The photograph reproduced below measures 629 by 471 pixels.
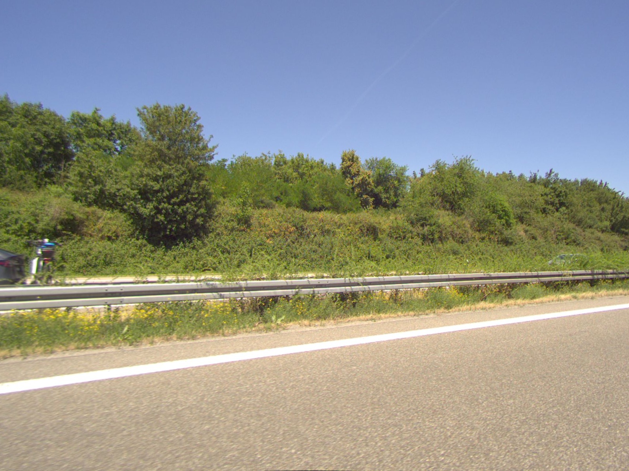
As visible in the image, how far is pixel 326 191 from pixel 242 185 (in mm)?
10122

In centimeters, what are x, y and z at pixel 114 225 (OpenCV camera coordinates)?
(-1418, -67, 2735)

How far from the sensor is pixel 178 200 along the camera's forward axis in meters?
28.9

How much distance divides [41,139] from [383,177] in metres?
43.4

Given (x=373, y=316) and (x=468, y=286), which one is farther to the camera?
(x=468, y=286)

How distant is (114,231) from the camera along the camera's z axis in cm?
2754

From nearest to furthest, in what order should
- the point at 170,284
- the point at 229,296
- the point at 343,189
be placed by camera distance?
the point at 170,284 → the point at 229,296 → the point at 343,189

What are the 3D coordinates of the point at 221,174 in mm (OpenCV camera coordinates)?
(-9477, -6026, 39386)

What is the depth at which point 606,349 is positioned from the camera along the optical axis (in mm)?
5491

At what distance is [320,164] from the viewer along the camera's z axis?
5504cm

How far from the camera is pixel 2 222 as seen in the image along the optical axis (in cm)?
2426

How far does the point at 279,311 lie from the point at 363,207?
42.7 metres

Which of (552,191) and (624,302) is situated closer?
(624,302)

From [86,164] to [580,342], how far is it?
3230cm

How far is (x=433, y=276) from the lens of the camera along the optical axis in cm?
1015

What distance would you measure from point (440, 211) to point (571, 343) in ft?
131

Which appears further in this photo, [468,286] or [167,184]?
[167,184]

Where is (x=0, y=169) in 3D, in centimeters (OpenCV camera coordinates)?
(-2626, -527, 3230)

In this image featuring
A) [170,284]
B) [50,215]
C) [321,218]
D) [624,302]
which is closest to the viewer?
[170,284]

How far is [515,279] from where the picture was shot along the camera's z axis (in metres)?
12.1

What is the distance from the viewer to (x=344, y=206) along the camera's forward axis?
147 ft

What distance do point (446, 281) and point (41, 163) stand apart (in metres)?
40.2

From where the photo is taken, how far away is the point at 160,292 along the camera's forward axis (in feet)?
22.0
